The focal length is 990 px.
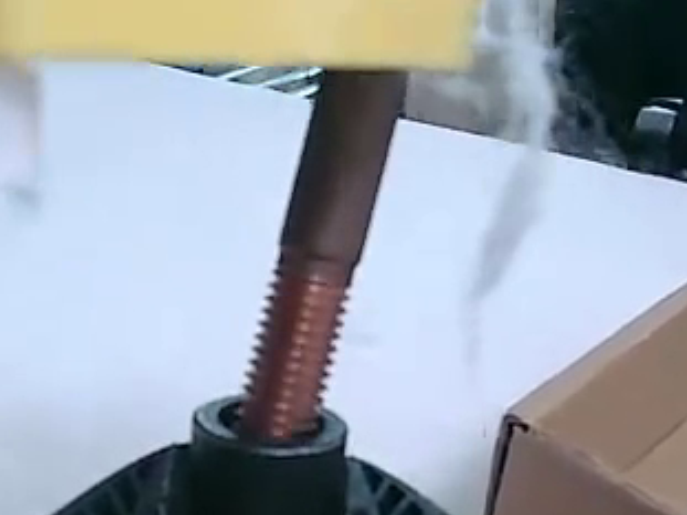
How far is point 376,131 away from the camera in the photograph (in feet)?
0.39

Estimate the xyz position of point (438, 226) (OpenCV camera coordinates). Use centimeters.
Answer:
(3.9, -1.3, 41.9)

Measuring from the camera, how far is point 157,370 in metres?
0.31

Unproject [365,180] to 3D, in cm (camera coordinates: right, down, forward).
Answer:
(0.3, -0.9, 11.8)

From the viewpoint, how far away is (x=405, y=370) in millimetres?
314

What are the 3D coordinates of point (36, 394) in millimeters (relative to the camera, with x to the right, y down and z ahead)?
(-93, 42, 297)

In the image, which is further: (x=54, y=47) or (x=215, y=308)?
(x=215, y=308)

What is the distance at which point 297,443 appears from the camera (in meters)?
0.12

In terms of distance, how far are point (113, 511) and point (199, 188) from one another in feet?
1.15

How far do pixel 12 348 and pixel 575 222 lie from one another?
9.28 inches

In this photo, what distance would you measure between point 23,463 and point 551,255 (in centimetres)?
22.0

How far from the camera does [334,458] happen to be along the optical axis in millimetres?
120

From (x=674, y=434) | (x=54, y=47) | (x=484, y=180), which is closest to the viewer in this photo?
(x=54, y=47)

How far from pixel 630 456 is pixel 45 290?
21.2 cm

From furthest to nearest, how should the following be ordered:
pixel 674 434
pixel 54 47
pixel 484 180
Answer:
pixel 484 180 → pixel 674 434 → pixel 54 47

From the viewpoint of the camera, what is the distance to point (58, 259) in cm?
38.1

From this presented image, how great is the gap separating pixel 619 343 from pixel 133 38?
19.1cm

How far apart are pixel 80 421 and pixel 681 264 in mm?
236

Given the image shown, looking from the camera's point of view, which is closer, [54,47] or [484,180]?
[54,47]

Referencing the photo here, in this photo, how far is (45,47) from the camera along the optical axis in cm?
6.5

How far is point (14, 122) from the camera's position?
67mm

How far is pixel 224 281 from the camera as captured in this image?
0.37 meters
